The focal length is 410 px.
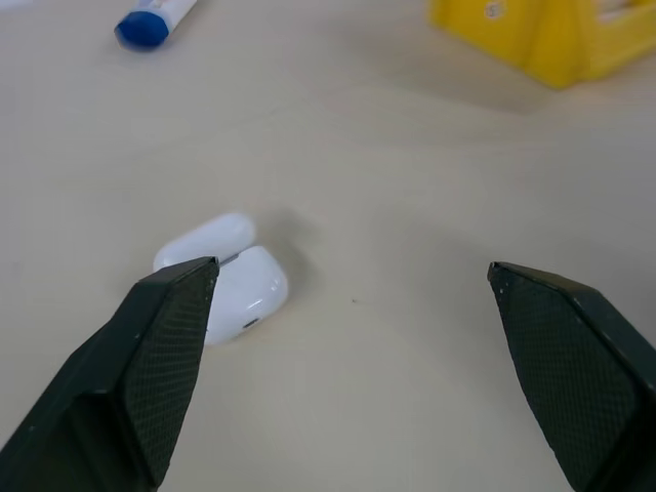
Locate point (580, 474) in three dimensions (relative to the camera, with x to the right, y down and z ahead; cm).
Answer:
(4.2, 3.8, 6.7)

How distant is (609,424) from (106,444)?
0.248 ft

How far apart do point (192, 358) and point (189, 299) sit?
0.040 ft

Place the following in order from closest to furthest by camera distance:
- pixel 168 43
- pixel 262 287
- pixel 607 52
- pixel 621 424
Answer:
pixel 621 424
pixel 262 287
pixel 607 52
pixel 168 43

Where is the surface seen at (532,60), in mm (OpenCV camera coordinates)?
(143, -132, 283)

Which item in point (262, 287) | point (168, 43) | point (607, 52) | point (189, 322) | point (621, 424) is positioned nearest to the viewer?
point (621, 424)

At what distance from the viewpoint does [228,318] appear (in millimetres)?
168

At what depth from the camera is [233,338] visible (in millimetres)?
188

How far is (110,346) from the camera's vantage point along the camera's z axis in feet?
0.202

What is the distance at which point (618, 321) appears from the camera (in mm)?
67

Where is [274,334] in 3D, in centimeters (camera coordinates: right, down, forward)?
(-2.6, 4.0, 18.9)

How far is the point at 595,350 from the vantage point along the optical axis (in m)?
0.065

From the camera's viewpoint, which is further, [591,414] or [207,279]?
[207,279]

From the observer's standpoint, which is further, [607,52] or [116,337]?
[607,52]

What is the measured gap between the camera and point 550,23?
257 mm

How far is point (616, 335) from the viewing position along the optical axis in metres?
0.064

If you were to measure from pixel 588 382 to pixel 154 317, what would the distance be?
72mm

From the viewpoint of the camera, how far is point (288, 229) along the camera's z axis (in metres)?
0.226

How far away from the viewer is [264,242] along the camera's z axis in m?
0.221

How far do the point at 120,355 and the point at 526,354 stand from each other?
77 millimetres

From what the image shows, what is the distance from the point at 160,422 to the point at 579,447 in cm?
7.1

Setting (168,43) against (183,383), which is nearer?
(183,383)

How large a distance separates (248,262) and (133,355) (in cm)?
12.4
